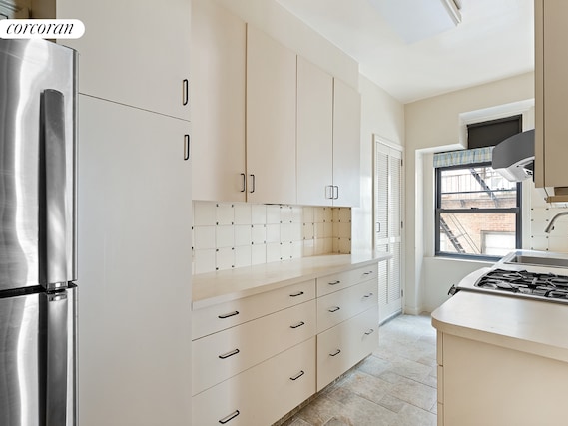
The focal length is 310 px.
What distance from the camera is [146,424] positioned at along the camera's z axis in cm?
124

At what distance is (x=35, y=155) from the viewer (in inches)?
31.5

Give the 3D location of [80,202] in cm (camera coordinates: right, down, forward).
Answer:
(-69, -4, 106)

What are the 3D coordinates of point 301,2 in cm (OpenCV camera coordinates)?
(13, -149, 216)

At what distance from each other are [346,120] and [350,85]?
373mm

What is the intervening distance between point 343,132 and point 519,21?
151cm

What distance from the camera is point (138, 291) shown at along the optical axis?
3.99 ft

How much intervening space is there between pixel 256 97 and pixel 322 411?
207 cm

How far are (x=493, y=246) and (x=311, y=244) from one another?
7.67 feet

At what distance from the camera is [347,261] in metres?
2.45

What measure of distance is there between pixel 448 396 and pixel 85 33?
72.8 inches

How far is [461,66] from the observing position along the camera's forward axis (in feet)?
9.66

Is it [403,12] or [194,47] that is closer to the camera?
[194,47]

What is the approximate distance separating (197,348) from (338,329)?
3.83ft

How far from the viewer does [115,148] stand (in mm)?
1158

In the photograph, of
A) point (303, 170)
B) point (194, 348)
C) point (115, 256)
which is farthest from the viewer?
point (303, 170)

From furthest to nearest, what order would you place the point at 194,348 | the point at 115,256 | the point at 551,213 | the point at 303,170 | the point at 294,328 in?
the point at 551,213 → the point at 303,170 → the point at 294,328 → the point at 194,348 → the point at 115,256

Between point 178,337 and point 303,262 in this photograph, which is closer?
point 178,337

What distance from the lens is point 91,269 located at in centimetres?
109

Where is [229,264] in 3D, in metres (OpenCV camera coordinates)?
(-0.38, 0.36, 2.15)

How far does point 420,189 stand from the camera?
395cm

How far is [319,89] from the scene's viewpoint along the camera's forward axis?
7.86 feet
